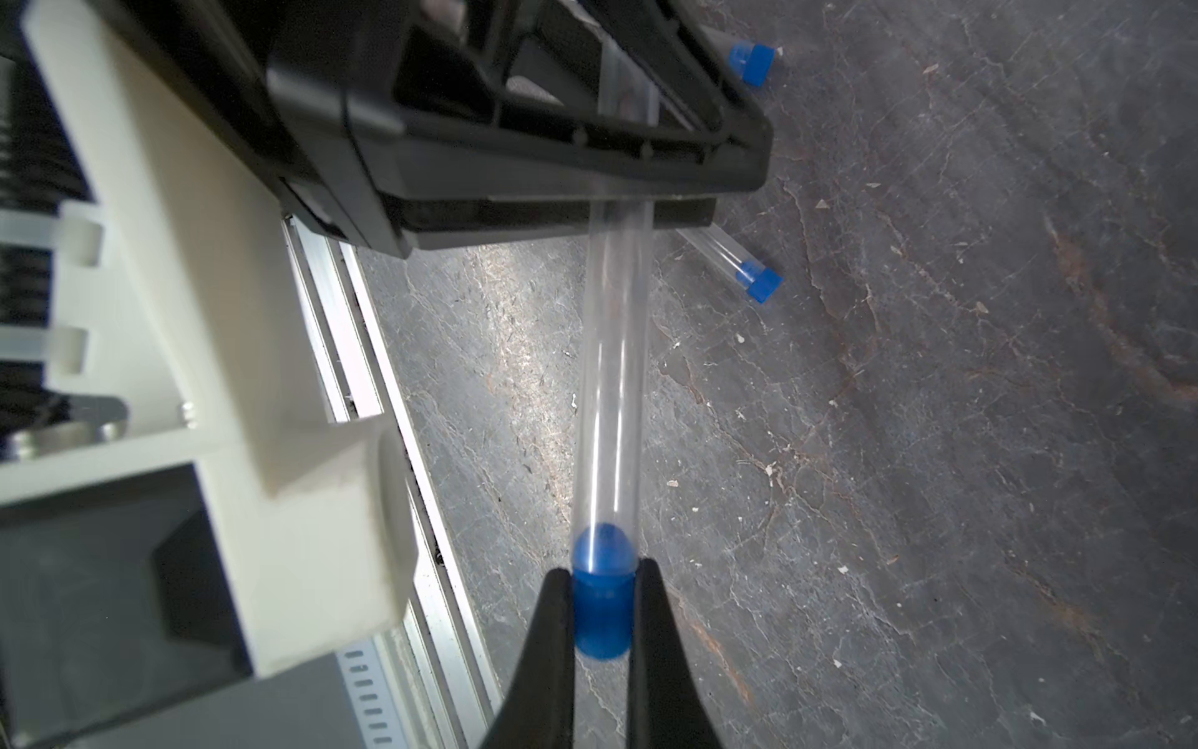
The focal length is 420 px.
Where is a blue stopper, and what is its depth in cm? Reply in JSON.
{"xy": [603, 615], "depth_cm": 8.5}
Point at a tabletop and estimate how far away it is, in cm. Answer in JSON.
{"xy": [907, 453], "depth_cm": 22.1}
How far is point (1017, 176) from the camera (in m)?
0.199
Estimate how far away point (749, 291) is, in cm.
22.4
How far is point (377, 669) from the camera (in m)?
0.318
